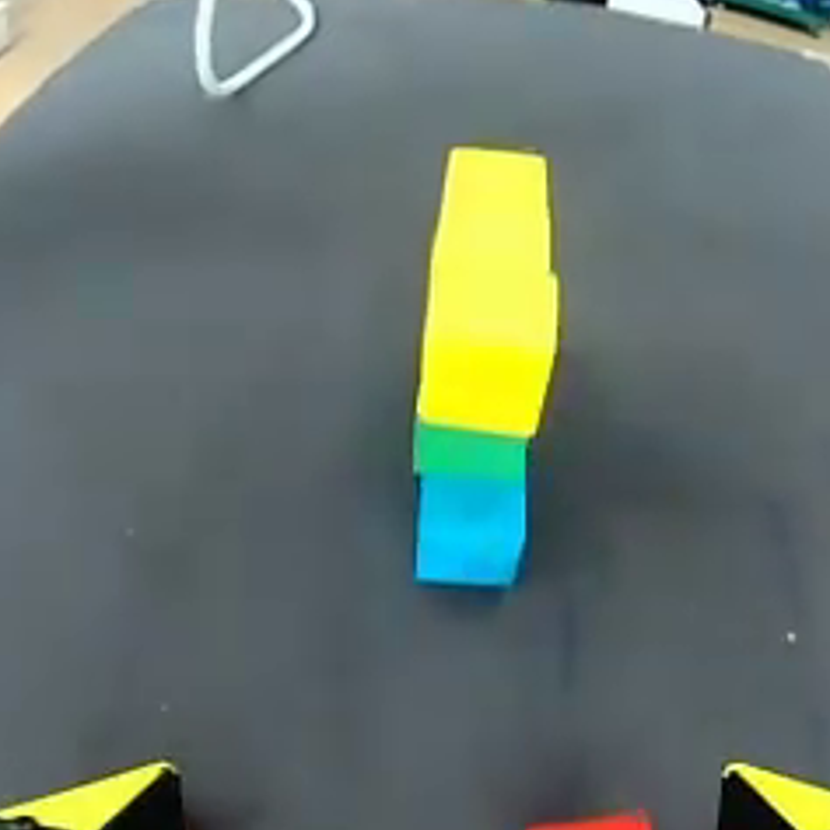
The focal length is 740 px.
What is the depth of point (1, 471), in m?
0.236
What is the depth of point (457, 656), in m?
0.216
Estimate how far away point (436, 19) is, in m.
0.500
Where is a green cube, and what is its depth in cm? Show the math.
Pixel: (450, 453)
Edges: (415, 447), (523, 462)
Span in the image = √((523 - 415)² + (462 - 447)²) = 109 px
True span ≈ 2.9 cm
Distance from the camera = focal length · true span / span in the image = 740 · 2.9 / 109 = 19.7 cm
